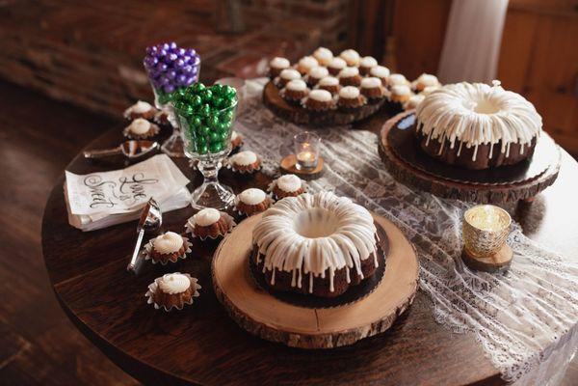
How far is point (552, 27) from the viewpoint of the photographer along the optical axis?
2.55 meters

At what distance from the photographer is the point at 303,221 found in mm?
1118

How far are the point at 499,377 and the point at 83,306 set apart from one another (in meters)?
0.79

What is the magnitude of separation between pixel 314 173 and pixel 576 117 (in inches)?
70.8

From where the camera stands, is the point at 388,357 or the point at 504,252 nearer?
the point at 388,357

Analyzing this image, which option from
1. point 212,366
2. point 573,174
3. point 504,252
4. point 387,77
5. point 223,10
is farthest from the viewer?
point 223,10

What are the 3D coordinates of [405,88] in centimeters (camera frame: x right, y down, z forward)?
(36, -32, 174)

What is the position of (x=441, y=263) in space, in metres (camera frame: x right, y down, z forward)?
(0.33, 0.15, 1.21)

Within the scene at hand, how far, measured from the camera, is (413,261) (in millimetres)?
1117

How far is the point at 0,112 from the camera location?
3482 millimetres

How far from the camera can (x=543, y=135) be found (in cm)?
147

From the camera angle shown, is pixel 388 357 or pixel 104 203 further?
pixel 104 203

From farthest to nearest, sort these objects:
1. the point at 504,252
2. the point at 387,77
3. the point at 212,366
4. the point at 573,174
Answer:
the point at 387,77 > the point at 573,174 > the point at 504,252 > the point at 212,366

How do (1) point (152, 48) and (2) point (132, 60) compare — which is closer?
(1) point (152, 48)

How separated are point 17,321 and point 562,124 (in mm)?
2542

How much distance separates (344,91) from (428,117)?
38 cm

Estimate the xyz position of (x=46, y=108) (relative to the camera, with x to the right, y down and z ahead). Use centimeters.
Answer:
(-150, -52, 351)

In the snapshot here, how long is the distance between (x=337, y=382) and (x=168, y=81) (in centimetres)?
96

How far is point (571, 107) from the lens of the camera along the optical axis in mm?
2693

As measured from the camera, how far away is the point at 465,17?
2.56 m

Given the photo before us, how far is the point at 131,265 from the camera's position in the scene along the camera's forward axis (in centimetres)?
120

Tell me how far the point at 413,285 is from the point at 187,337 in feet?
1.42

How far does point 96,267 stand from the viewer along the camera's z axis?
48.3 inches
